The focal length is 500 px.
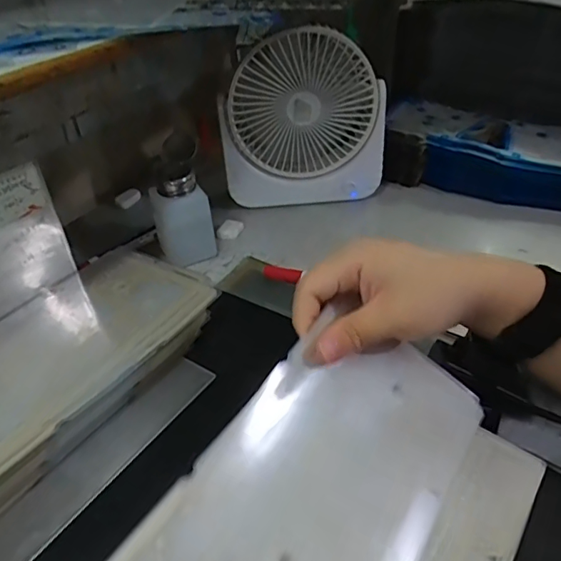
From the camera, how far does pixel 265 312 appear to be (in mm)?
484

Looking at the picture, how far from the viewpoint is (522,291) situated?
12.36 inches

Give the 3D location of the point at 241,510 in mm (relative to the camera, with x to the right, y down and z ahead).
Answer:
(-20, 117, 254)

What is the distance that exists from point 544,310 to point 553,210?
0.354m

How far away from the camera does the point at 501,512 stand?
0.291 meters

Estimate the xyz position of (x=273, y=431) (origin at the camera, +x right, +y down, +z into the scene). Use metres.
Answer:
(-0.004, 0.086, 0.282)

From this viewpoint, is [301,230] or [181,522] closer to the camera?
[181,522]

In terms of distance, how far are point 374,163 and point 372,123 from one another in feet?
0.178

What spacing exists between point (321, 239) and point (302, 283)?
9.78 inches

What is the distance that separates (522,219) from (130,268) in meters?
0.464

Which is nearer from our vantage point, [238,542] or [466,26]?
[238,542]

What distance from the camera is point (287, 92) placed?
547 mm

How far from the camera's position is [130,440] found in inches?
14.93

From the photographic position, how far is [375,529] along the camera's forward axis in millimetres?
271

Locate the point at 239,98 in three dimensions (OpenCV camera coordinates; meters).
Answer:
(-0.046, -0.203, 0.556)

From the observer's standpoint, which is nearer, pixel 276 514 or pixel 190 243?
pixel 276 514

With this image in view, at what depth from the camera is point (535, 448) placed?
34.7cm

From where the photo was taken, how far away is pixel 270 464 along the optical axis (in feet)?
0.893

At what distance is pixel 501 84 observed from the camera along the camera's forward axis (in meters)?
0.695

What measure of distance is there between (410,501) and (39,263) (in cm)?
35.0

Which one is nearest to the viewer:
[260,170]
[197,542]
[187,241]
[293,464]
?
[197,542]

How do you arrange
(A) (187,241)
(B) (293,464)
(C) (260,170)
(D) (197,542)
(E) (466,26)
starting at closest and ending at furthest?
(D) (197,542), (B) (293,464), (A) (187,241), (C) (260,170), (E) (466,26)

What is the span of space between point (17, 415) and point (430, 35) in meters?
0.702
